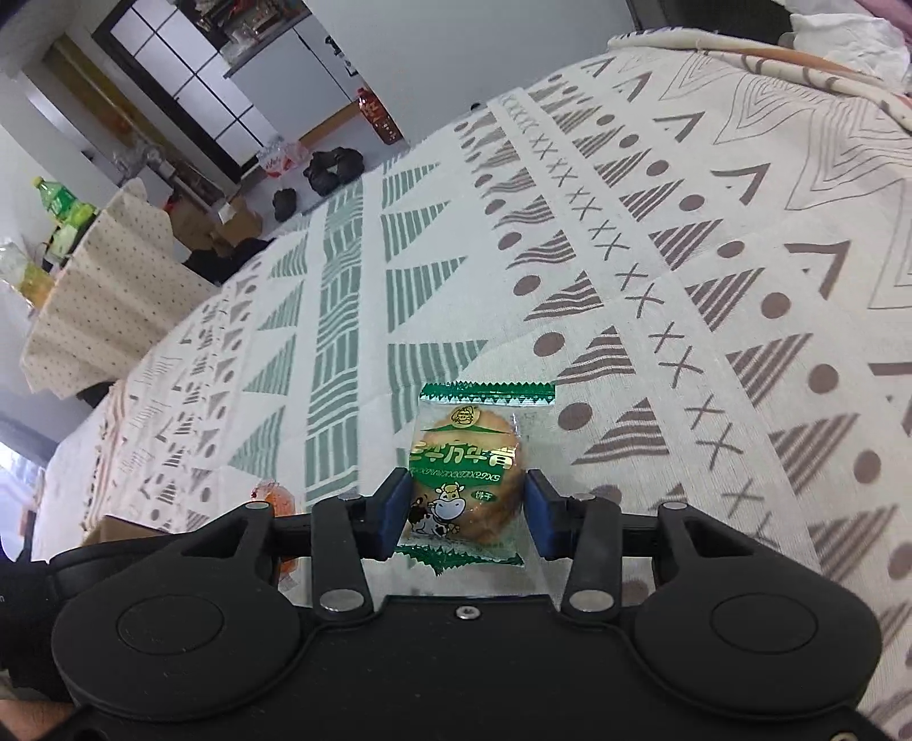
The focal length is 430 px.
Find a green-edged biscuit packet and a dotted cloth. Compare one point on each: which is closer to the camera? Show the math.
Green-edged biscuit packet: pixel (470, 456), depth: about 12.8 cm
Dotted cloth: pixel (121, 292), depth: about 67.3 cm
Depths: 12.8 < 67.3
Answer: green-edged biscuit packet
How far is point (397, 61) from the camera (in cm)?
109.9
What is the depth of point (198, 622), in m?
0.044
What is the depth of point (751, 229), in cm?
19.4
